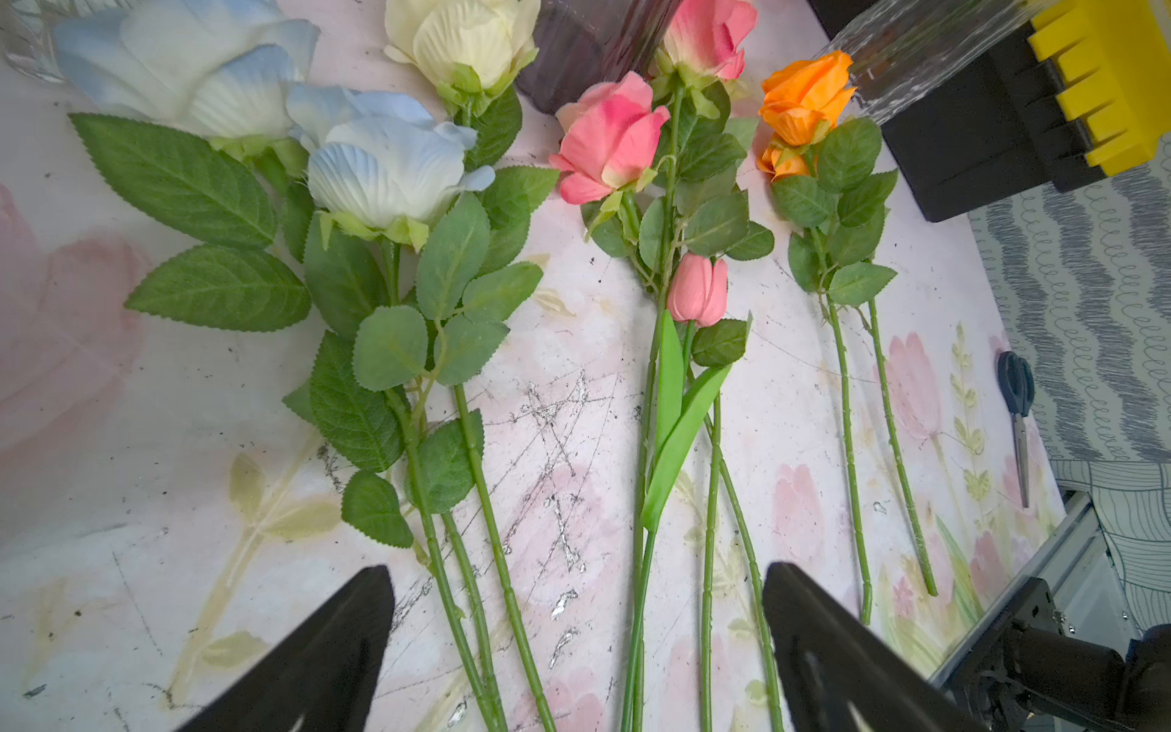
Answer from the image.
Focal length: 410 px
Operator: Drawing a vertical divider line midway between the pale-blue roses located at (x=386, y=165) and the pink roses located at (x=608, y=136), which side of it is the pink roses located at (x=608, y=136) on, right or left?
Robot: Right.
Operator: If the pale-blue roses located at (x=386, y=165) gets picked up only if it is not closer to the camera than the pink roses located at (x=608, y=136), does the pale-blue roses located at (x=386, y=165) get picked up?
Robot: No.
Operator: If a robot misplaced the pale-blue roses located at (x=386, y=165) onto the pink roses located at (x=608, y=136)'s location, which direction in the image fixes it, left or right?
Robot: Left.
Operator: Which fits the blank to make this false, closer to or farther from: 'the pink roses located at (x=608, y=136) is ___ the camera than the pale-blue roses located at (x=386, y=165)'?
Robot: Closer to.
